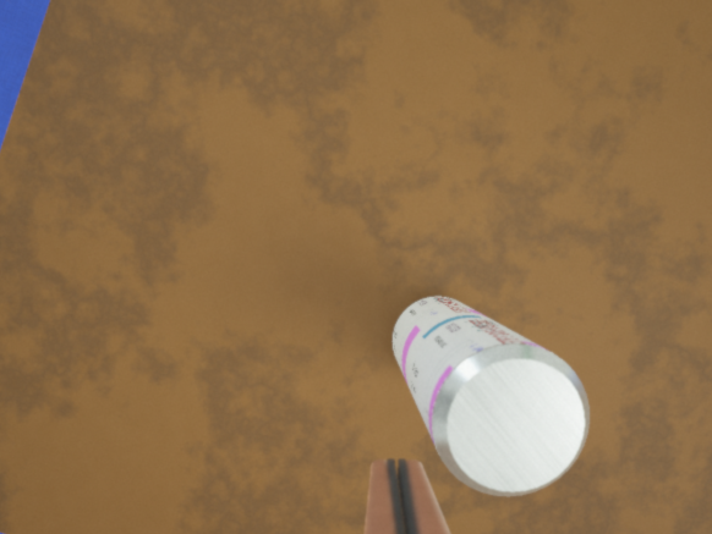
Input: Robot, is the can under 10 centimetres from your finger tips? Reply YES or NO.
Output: YES.
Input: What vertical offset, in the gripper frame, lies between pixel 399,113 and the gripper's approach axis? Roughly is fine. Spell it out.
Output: Up nine centimetres.
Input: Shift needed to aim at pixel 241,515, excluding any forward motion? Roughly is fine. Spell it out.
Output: Left eight centimetres, then down fifteen centimetres.
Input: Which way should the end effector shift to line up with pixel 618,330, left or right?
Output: Right.
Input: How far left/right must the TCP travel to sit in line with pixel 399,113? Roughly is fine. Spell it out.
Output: Right two centimetres.
